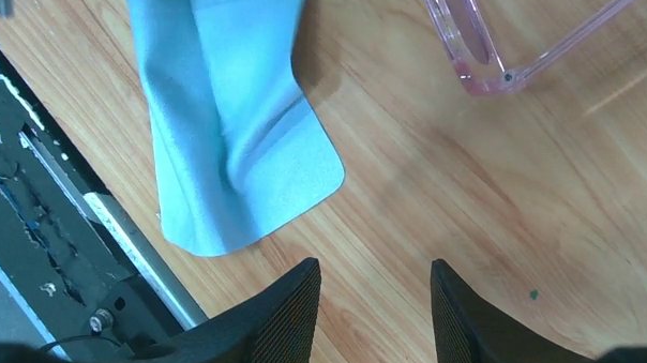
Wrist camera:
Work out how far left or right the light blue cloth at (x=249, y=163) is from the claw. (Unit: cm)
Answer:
About 6.0 cm left.
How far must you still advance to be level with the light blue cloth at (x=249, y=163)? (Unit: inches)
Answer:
That'd be 2.8 in.
